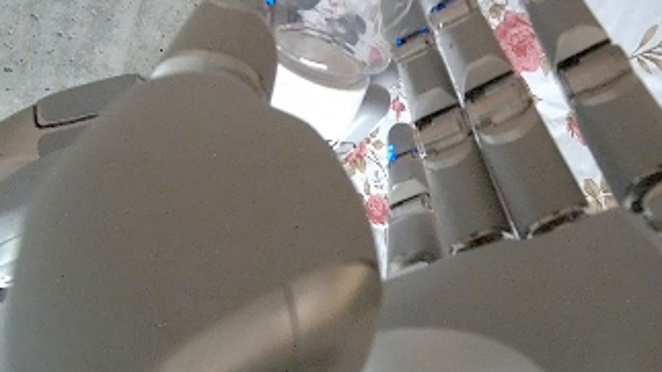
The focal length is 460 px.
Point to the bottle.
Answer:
(325, 58)

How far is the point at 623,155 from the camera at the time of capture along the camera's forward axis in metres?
0.079

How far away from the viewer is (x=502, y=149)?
0.104 meters

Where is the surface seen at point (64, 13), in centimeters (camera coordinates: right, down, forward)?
(-42.3, -26.0, 77.7)

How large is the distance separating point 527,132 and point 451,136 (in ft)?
0.070

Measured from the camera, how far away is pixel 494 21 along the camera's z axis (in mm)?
557

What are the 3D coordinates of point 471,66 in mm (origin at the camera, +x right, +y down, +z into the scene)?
(37, -29, 113)

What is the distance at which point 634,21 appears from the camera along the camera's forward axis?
0.440 meters

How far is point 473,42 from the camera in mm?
114

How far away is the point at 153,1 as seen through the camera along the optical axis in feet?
2.752

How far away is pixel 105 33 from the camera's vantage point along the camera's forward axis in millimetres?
833

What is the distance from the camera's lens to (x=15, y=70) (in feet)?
2.598
